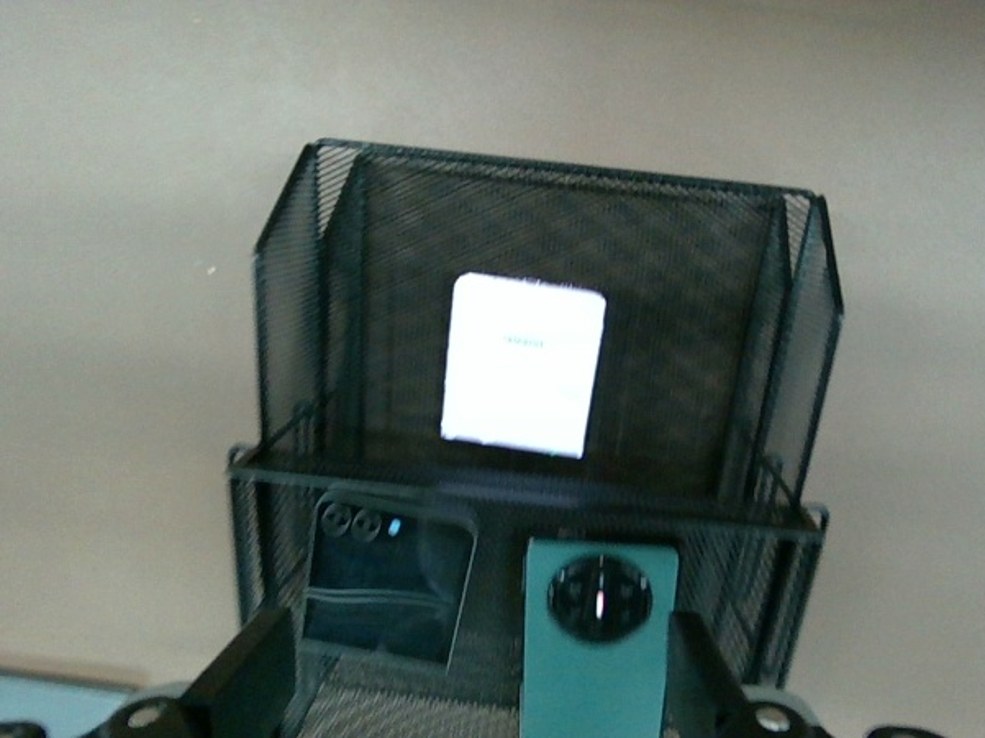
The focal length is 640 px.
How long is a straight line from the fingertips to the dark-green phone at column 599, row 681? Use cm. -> Roughly 16.0 cm
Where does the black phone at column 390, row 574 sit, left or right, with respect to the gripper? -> Left
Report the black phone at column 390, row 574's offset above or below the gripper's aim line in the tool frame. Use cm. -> Down by 3.8 cm
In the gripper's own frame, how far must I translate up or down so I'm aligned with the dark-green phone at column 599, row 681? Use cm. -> Down by 9.0 cm
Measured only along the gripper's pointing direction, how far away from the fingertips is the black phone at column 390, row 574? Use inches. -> Roughly 5.0 in
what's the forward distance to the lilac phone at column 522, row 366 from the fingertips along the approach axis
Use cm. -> Roughly 24.1 cm
